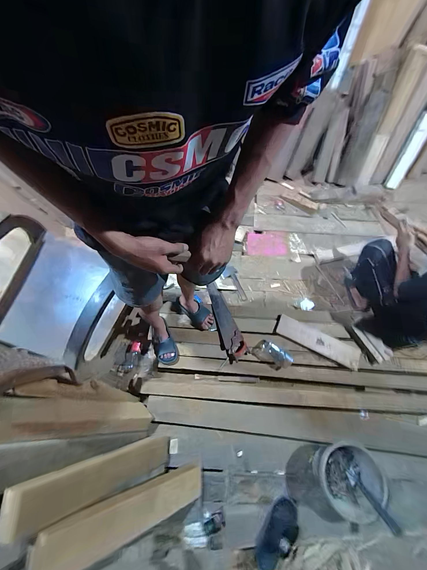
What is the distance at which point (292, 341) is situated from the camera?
1.274m

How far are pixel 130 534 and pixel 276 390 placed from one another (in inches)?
32.51

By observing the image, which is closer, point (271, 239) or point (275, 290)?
point (275, 290)

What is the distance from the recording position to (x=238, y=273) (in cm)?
159.5

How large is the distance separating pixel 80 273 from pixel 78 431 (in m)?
0.656

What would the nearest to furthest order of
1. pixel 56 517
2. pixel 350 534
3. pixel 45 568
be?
1. pixel 45 568
2. pixel 56 517
3. pixel 350 534

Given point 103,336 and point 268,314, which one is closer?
point 103,336

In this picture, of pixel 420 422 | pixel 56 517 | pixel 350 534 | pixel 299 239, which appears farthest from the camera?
pixel 299 239

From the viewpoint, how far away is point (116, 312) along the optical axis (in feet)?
3.544

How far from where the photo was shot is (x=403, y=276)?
48.32 inches

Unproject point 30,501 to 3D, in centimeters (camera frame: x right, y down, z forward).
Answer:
(-52.7, 62.3, 66.3)

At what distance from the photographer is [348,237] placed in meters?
1.727

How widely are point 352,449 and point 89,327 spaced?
1.334 metres

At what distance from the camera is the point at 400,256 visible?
123.6cm

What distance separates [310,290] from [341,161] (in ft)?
3.852

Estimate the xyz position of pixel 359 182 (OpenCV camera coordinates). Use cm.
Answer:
(119.2, -83.4, 188.4)

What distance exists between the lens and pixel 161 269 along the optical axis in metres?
0.423

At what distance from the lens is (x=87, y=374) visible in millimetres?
1023

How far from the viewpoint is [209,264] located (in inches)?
17.89

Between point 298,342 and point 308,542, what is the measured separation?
2.837ft

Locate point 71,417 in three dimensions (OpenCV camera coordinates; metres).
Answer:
(-0.552, 0.514, 0.898)

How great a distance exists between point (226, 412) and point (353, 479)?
0.626m

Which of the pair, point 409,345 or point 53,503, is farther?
point 409,345
